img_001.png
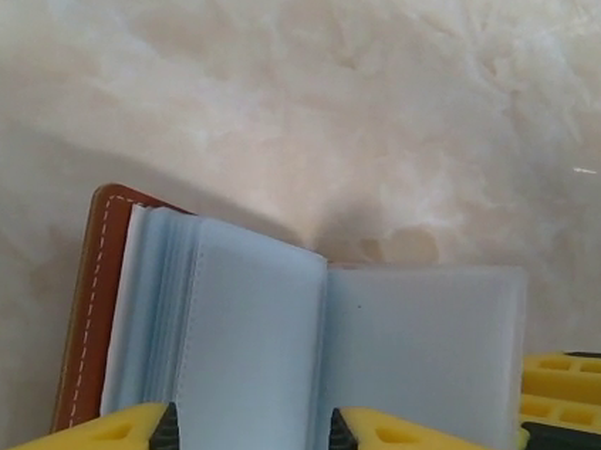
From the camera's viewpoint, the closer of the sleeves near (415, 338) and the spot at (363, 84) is the sleeves near (415, 338).
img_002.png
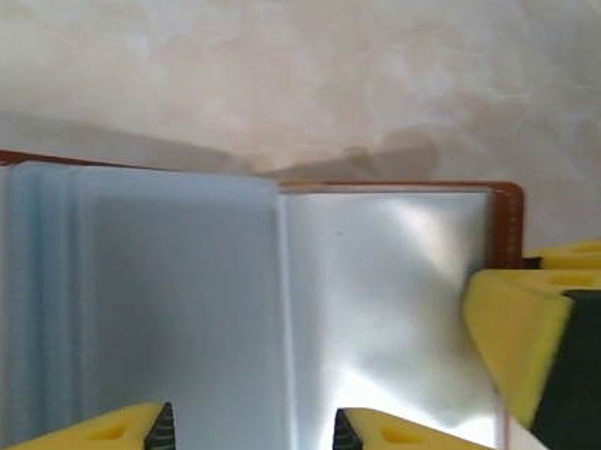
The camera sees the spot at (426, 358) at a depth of 16.3cm.
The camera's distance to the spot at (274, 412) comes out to 14.0cm.
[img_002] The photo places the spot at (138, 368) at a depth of 11.9cm.
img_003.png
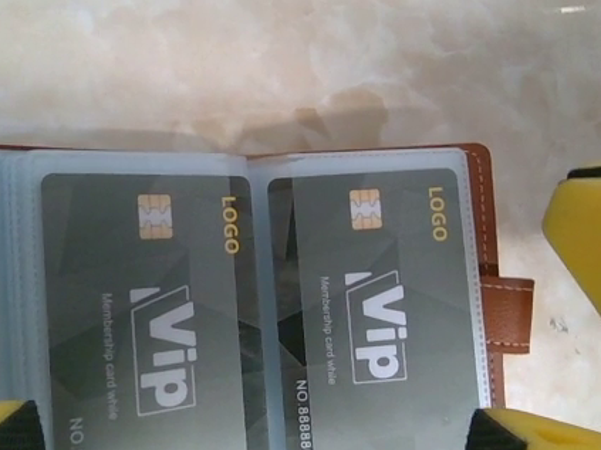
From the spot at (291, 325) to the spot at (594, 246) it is 7.5cm.
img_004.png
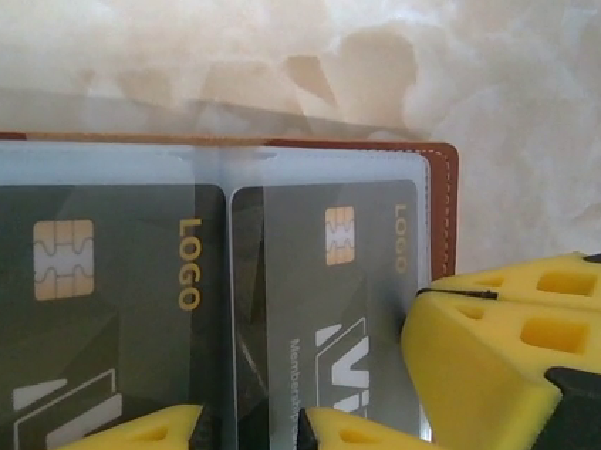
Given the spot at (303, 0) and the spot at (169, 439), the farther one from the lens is the spot at (303, 0).
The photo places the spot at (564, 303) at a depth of 10.9cm.
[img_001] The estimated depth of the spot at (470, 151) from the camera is 24.5cm.
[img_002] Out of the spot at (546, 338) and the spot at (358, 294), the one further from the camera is the spot at (358, 294).
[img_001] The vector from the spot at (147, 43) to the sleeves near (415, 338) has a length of 11.5cm.
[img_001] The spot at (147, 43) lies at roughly 16.3cm from the camera.
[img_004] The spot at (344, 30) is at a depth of 12.4cm.
